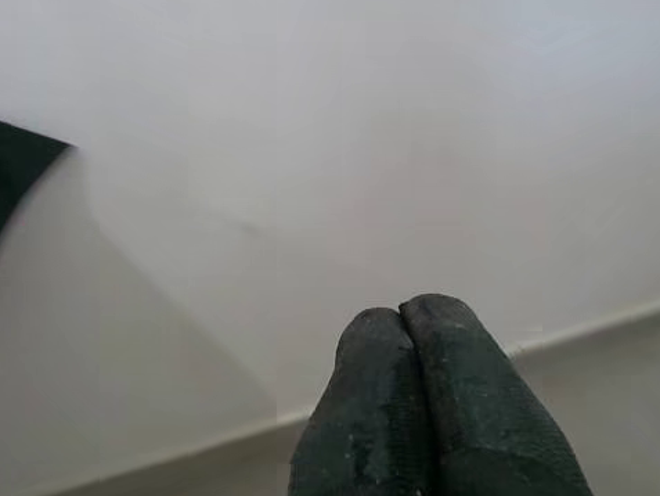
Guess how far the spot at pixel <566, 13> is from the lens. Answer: 75.5 cm
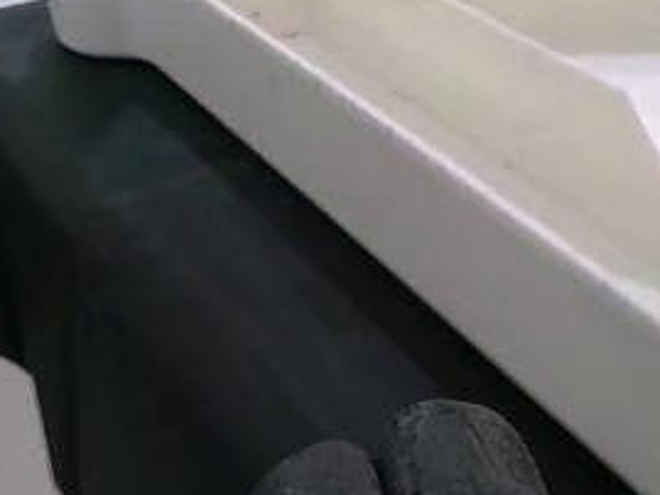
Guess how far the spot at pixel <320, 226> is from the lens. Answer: 24.0 cm
